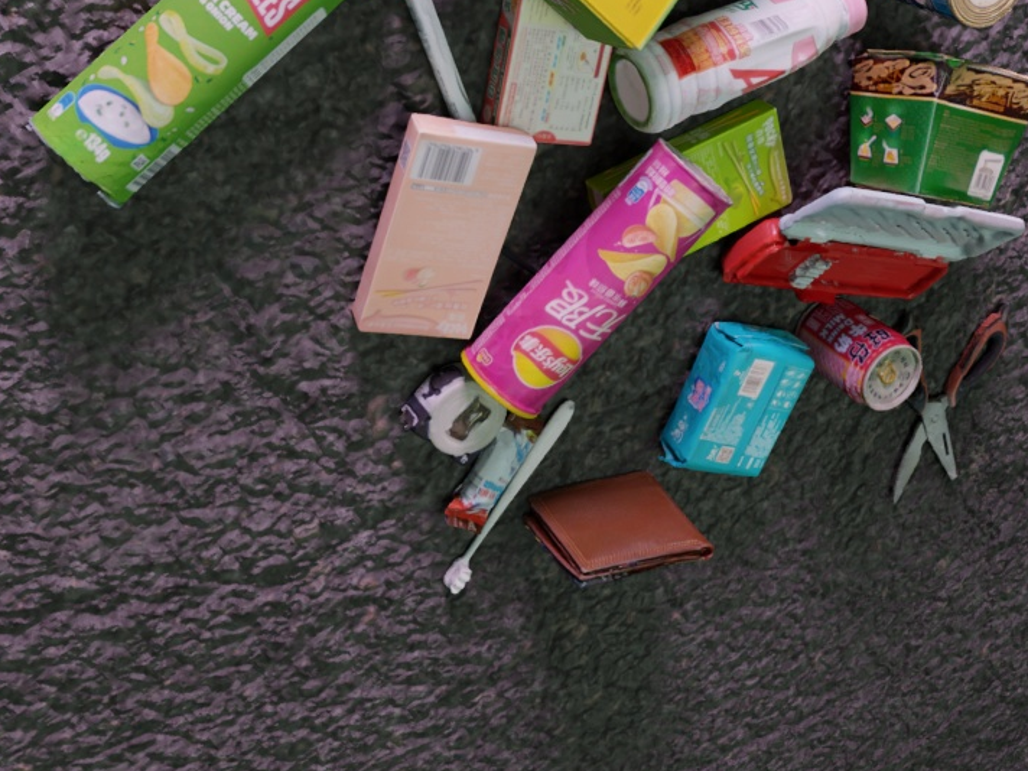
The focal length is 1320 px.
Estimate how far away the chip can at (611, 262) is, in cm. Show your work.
Edge pixels: (698, 168), (490, 395)
Real size across the line of sight ≈ 21.6 cm
Apparent size = √((698 − 490)² + (395 − 168)²) = 308 px
Depth = focal length × real size ÷ apparent size = 1320 × 21.6 ÷ 308 = 92.6 cm
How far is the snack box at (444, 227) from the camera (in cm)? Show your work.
Edge pixels: (479, 123), (414, 336)
Real size across the line of sight ≈ 14.9 cm
Apparent size = √((479 − 414)² + (336 − 123)²) = 223 px
Depth = focal length × real size ÷ apparent size = 1320 × 14.9 ÷ 223 = 88.2 cm
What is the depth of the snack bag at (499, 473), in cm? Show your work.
Edge pixels: (525, 418), (455, 527)
Real size across the line of sight ≈ 9.9 cm
Apparent size = √((525 − 455)² + (527 − 418)²) = 130 px
Depth = focal length × real size ÷ apparent size = 1320 × 9.9 ÷ 130 = 100.5 cm
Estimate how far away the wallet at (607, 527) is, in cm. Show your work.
Edge pixels: (525, 515), (712, 552)
Real size across the line of sight ≈ 15.1 cm
Apparent size = √((712 − 525)² + (552 − 515)²) = 191 px
Depth = focal length × real size ÷ apparent size = 1320 × 15.1 ÷ 191 = 104.4 cm
